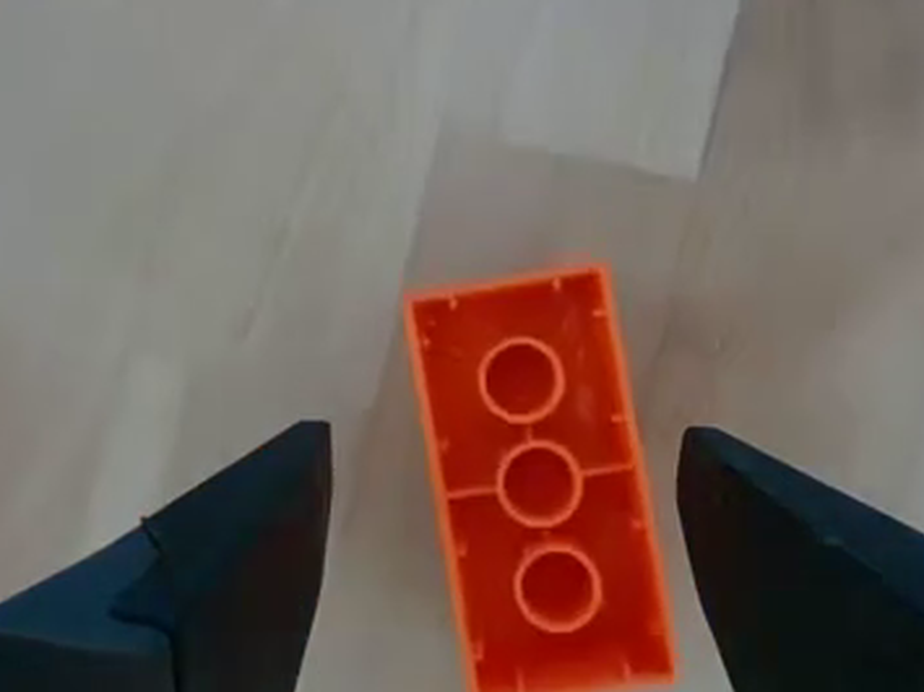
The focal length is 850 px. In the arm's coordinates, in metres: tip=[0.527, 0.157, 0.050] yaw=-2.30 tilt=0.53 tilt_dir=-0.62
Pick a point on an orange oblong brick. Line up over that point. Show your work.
Orange oblong brick: pixel (534, 487)
Where the gripper would land: (507, 466)
Error right in the picture ≈ 0.004 m
Error up in the picture ≈ -0.003 m
Picture right, in the arm's axes = (cos(yaw), sin(yaw)) = (cos(-2.30), sin(-2.30)) = (-0.666, -0.746)
Picture up, in the arm's axes = (-sin(yaw), cos(yaw)) = (0.746, -0.666)
Move = error right × picture right + error up × picture up = 0.004 × (-0.666, -0.746) + (-0.003) × (0.746, -0.666) = (-0.005, -0.001) m
Target = tip + move = (0.527, 0.157) + (-0.005, -0.001) = (0.522, 0.156) m
Length of the move = √((-0.005)² + (-0.001)²) = 0.005 m
Lined up before moving (within 0.02 m)? 0.005 < 0.02, so yes
